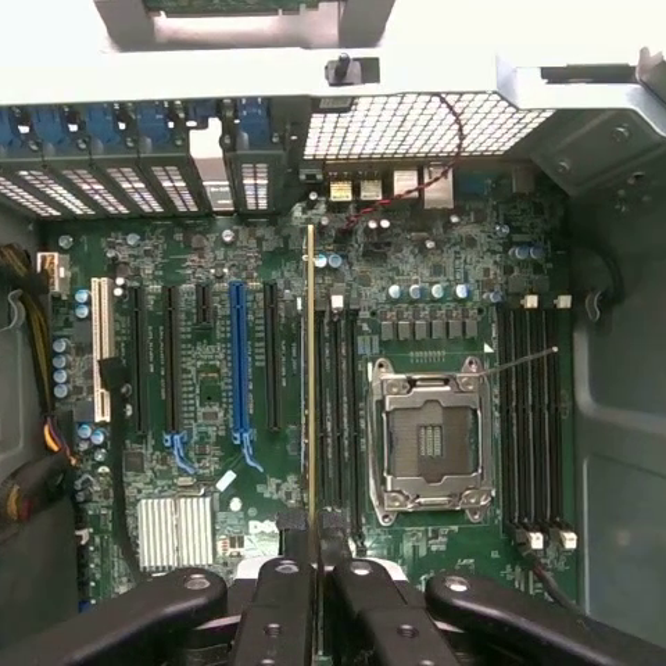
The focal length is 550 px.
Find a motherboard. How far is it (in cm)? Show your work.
Location: (443, 447)
Endpoints: (55, 395), (570, 381)
Size in the image = sqrt((570 - 55)^2 + (395 - 381)^2) = 515 px
Physical size ≈ 32.2 cm
Distance from the camera = focal length * physical size / size in the image = 550 * 32.2 / 515 = 34.4 cm
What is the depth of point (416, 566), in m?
0.342
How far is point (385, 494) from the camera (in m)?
0.339
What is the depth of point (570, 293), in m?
0.346
